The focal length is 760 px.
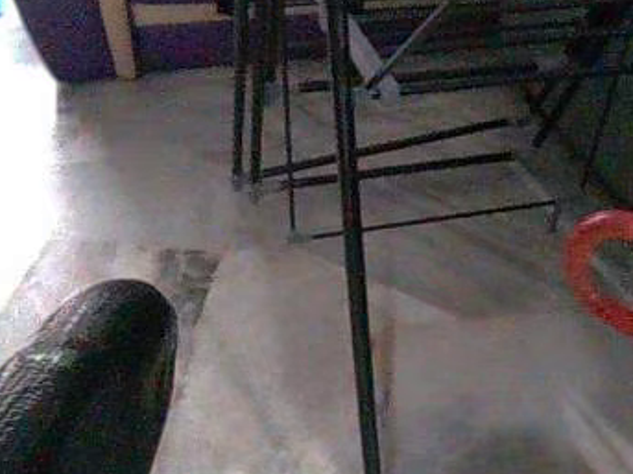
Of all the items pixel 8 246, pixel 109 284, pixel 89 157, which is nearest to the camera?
pixel 109 284

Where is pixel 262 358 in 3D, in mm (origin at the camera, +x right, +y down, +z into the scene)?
(-73, 170, 1051)

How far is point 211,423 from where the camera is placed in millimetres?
970

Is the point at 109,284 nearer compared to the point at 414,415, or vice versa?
the point at 109,284

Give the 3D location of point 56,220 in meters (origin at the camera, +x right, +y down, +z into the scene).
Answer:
(-0.430, -0.026, 1.297)

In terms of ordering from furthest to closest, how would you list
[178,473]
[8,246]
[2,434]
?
[8,246] > [178,473] > [2,434]

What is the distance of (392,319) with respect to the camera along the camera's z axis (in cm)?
110.4

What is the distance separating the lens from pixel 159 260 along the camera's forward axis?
1.21 m

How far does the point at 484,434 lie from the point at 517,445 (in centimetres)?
4.4

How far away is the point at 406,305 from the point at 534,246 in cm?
26.1

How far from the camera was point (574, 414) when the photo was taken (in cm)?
97.6

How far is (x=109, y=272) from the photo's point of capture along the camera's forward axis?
1198mm

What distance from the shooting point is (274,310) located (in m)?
1.12

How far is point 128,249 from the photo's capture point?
123.6 cm

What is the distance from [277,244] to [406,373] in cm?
33.2

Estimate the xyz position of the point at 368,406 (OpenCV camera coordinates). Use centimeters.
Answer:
(4.8, 15.6, 68.3)

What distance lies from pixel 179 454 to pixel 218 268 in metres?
0.34

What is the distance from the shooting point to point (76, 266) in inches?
47.51

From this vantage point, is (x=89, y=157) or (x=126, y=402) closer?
(x=126, y=402)

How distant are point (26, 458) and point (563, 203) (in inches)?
52.17

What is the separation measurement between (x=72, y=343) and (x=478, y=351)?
1.02 m

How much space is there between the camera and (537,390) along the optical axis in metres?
1.01
